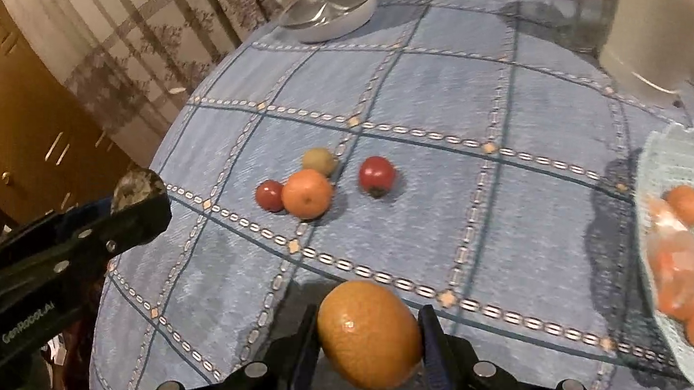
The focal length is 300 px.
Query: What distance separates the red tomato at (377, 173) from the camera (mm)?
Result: 222 mm
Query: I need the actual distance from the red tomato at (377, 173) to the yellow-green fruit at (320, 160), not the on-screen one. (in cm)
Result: 5 cm
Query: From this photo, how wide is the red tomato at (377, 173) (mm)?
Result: 30 mm
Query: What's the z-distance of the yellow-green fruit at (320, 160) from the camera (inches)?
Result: 10 in
